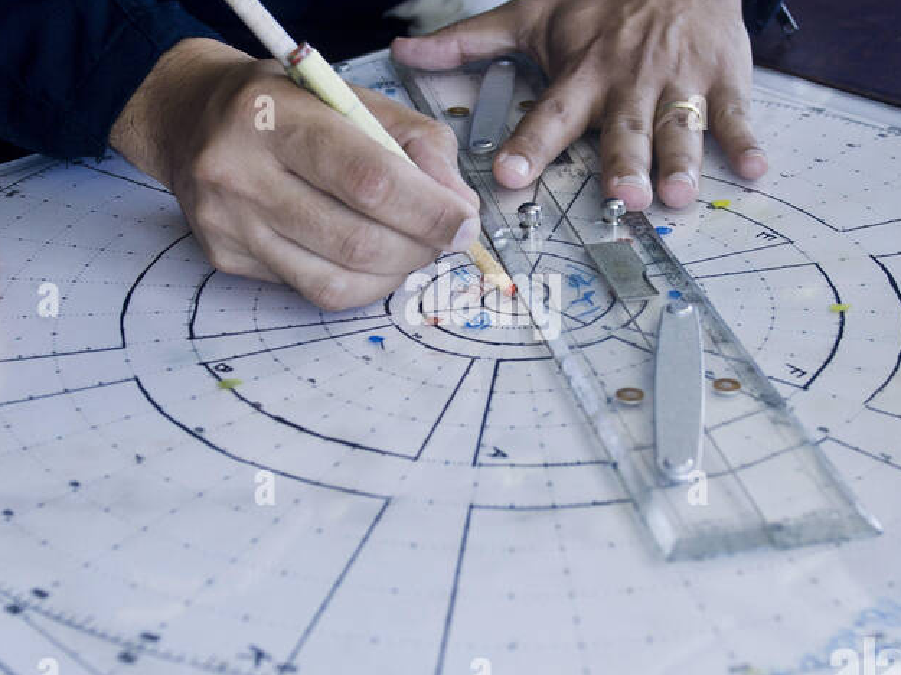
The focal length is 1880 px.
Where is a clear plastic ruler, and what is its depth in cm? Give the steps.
Pixel: (633, 342)
Edge pixels: (427, 72), (790, 544)
Apparent span = sqrt((790 - 427)^2 + (544 - 72)^2) = 595 px
Actual span ≈ 31.0 cm
Depth = focal length * actual span / apparent span = 1880 * 31.0 / 595 = 97.9 cm
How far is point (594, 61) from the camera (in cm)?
126.6
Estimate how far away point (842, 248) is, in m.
1.094
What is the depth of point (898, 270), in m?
1.068
